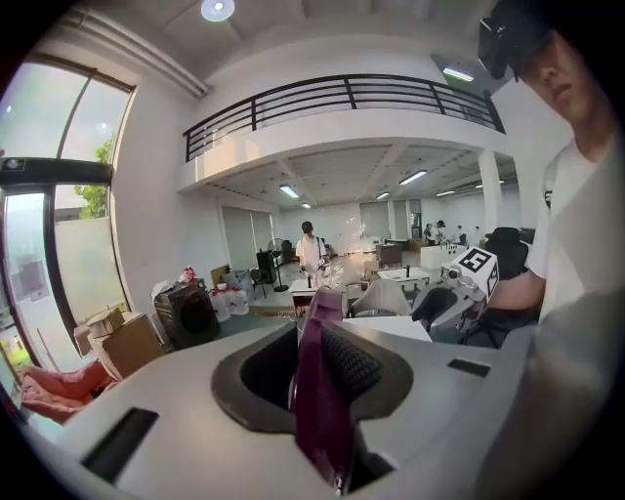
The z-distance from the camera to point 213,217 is 304.2 cm.
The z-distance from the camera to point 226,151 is 180.9 cm.
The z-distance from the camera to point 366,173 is 340.0 cm.
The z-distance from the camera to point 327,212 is 511.4 cm.
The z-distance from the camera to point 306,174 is 321.4 cm.
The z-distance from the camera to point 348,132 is 153.7 cm.
